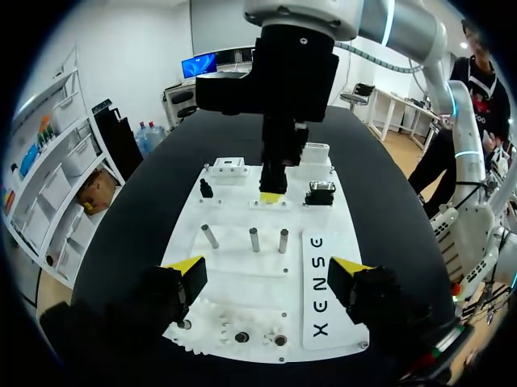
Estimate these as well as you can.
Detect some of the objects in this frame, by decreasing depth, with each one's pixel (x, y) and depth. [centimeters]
- computer monitor: [206, 63], 208.1 cm
- black office chair: [183, 97], 173.6 cm
- black office chair: [361, 93], 144.7 cm
- white desk: [395, 98], 135.4 cm
- white connector block: [230, 167], 28.1 cm
- black connector: [206, 190], 23.1 cm
- metal peg: [208, 231], 16.7 cm
- metal peg: [254, 235], 16.4 cm
- metal peg: [284, 232], 16.0 cm
- white assembly board: [266, 297], 15.4 cm

